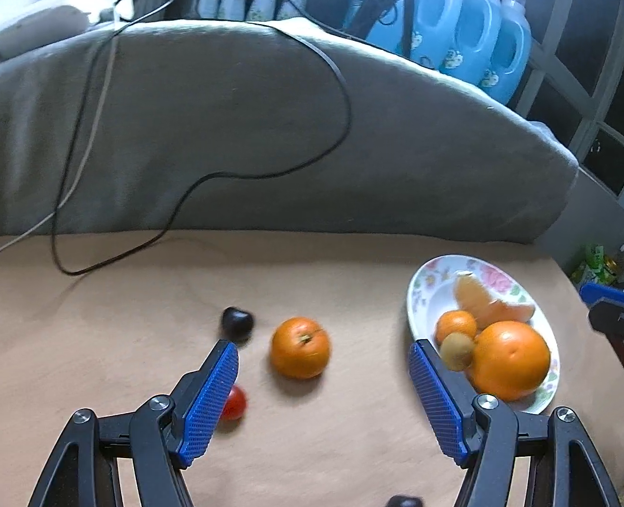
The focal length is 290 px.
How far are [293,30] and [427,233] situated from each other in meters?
0.277

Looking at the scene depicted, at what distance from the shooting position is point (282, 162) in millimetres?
244

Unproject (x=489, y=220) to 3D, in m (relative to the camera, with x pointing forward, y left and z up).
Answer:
(0.352, -0.247, 0.049)

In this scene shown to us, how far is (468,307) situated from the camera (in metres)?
0.234

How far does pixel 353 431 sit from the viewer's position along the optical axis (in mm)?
165

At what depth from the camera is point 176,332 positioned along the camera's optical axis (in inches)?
7.46

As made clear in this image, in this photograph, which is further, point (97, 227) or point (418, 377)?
point (97, 227)

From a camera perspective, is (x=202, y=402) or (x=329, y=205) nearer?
(x=202, y=402)

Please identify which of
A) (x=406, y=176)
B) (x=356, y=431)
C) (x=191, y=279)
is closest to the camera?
(x=356, y=431)

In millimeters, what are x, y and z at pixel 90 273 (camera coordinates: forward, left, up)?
(201, 193, -15)

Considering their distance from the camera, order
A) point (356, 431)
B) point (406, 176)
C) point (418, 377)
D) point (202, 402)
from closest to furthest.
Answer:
point (202, 402) < point (418, 377) < point (356, 431) < point (406, 176)

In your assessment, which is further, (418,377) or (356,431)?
(356,431)

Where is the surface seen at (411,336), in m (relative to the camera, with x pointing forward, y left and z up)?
(0.234, -0.086, -0.071)

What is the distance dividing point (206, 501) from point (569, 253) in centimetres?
79.9

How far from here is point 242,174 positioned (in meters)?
0.243

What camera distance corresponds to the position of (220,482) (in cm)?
12.3

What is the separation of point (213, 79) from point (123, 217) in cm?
15.5

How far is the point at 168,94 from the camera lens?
17.8 centimetres

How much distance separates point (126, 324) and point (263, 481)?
144 mm

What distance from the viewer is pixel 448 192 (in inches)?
11.99

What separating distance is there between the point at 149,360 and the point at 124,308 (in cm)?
5.1

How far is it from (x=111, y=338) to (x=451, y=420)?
8.36 inches

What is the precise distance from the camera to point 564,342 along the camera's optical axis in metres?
0.256
